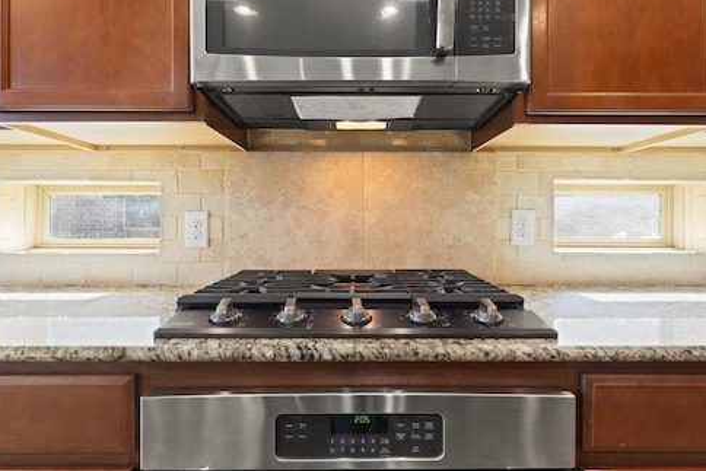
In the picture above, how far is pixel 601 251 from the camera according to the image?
1651mm

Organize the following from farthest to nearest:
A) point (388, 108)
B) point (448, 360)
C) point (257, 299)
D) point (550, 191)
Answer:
point (550, 191) → point (388, 108) → point (257, 299) → point (448, 360)

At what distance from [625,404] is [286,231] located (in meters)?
1.04

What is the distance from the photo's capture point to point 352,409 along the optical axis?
94 centimetres

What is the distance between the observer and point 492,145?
62.2 inches

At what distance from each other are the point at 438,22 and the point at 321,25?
262mm

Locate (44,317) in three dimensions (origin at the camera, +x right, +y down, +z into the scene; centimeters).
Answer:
(-69, 18, 118)

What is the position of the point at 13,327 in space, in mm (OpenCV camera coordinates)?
(-696, 188, 1082)

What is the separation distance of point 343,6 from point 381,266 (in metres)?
0.79

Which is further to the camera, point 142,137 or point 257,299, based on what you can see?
point 142,137

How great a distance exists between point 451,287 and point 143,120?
0.85 meters

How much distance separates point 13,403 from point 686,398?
1212 millimetres

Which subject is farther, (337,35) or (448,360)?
(337,35)

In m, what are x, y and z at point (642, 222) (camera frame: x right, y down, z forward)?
(0.97, -0.04, 1.73)

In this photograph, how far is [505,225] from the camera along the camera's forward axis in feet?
5.34

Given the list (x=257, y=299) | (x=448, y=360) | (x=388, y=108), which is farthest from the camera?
(x=388, y=108)

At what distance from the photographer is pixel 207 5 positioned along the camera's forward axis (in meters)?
1.15

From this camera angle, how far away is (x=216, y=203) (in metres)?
1.63

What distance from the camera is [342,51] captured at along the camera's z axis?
116 centimetres

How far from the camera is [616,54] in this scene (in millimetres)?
1182

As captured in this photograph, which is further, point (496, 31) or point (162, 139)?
point (162, 139)

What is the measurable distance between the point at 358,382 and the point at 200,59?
0.78 meters

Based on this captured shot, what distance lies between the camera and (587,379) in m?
0.95
